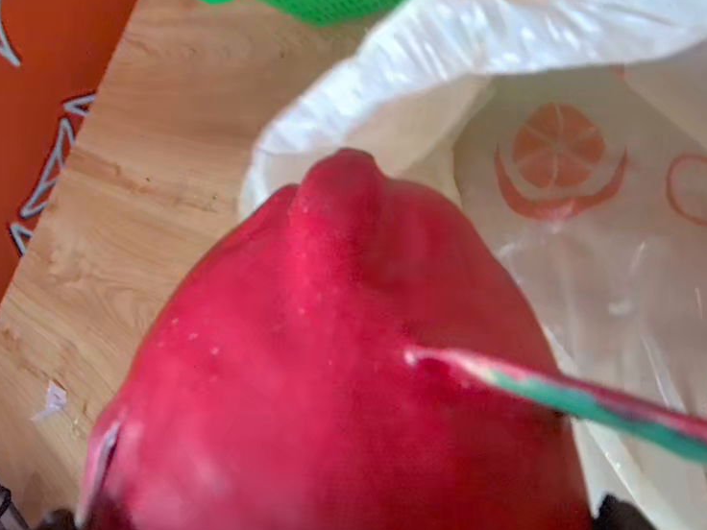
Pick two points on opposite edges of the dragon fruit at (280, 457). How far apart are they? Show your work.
True size ≈ 6.4 cm
Endpoints: (88, 457), (577, 457)
Size in the image = 577 − 88 = 489 px
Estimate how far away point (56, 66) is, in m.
0.702
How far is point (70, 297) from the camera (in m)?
0.565
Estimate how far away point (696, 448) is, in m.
0.075
